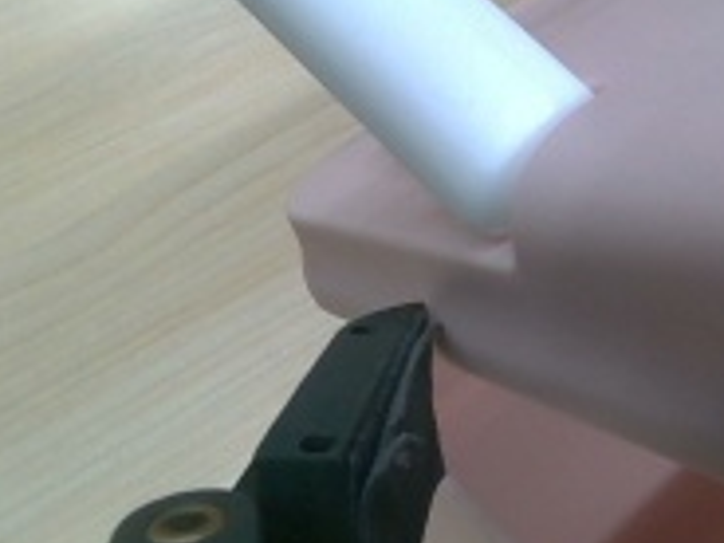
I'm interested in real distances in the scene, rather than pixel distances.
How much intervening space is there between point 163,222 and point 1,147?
63 mm

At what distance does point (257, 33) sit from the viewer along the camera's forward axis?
36.1 cm

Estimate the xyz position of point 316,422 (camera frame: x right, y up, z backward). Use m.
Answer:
(-0.004, -0.015, -0.084)

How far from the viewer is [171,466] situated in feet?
0.93

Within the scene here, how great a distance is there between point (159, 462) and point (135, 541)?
0.715 ft

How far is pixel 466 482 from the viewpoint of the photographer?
0.27 meters

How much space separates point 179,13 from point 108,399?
0.526ft

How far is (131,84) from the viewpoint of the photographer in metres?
0.35

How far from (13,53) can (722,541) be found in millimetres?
310

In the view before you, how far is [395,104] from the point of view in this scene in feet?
0.39

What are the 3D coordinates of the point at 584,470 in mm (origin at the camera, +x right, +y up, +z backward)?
(73, -66, -273)

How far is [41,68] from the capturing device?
0.35m

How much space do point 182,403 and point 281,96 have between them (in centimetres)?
12.6

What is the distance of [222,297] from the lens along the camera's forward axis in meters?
0.31

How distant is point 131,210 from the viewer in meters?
0.32

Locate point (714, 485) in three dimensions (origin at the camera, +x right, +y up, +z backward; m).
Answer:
(0.118, -0.073, -0.269)

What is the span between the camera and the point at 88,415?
290 millimetres

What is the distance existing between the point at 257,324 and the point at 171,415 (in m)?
0.04
